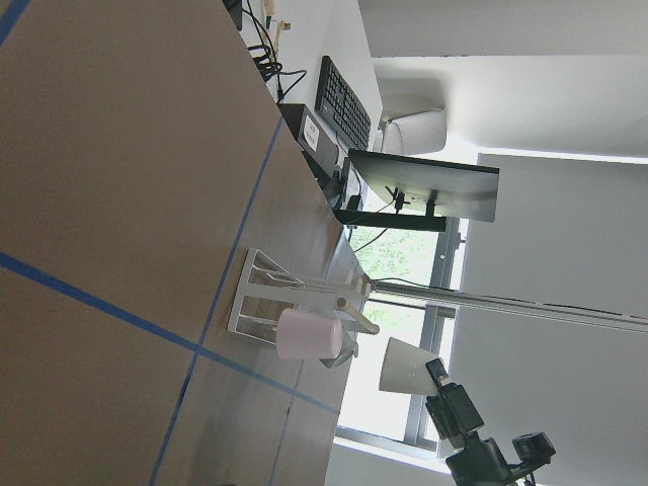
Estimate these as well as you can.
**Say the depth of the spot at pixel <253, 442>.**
82.8cm

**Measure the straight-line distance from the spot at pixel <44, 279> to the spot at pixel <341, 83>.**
102.7cm

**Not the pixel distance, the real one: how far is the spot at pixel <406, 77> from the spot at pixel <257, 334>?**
194.5cm

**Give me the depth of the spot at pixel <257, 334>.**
79.5cm

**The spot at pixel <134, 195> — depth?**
49.4cm

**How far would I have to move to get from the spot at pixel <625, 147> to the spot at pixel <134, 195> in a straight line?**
273.0cm

